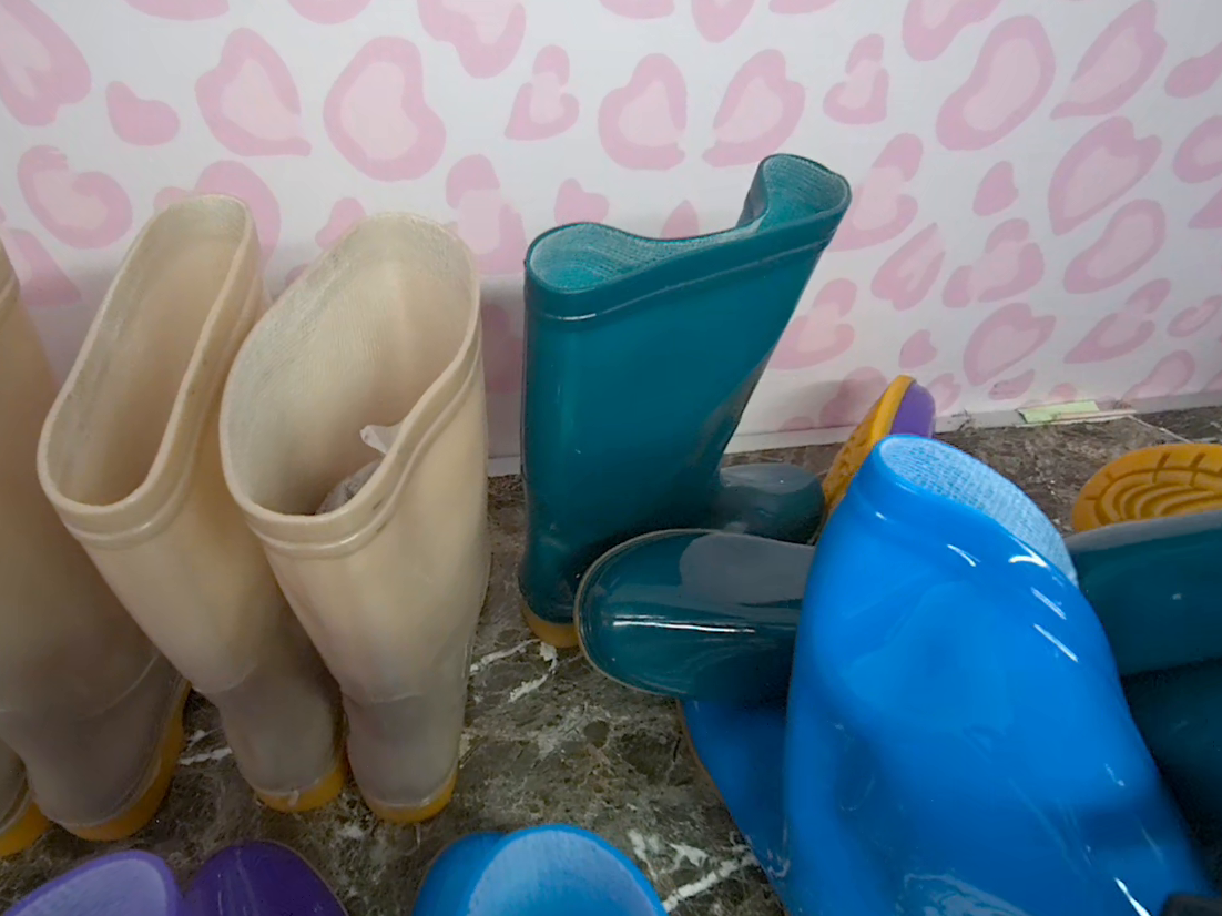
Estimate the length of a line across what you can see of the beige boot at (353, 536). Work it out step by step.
Real size: about 25.1 cm
Opposite edges: (349, 232), (358, 785)
Size in pixels = sqrt((358 - 349)^2 + (785 - 232)^2) = 553 px
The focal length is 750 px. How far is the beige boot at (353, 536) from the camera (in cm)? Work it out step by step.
Depth = focal length * real size / size in pixels = 750 * 25.1 / 553 = 34.0 cm
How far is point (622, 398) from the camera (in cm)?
33.8
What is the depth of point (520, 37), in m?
0.420
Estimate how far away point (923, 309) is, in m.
0.595
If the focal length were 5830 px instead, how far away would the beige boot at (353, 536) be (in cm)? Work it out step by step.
Depth = focal length * real size / size in pixels = 5830 * 25.1 / 553 = 264.6 cm
